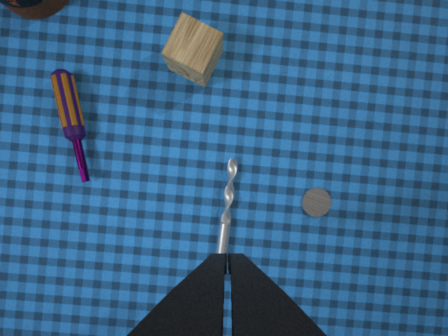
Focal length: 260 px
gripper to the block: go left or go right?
Left.
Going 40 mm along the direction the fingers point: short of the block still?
No.
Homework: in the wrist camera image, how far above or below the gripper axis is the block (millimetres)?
Up by 130 mm.
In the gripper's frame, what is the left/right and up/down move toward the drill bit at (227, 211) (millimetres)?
Left by 0 mm, up by 16 mm.
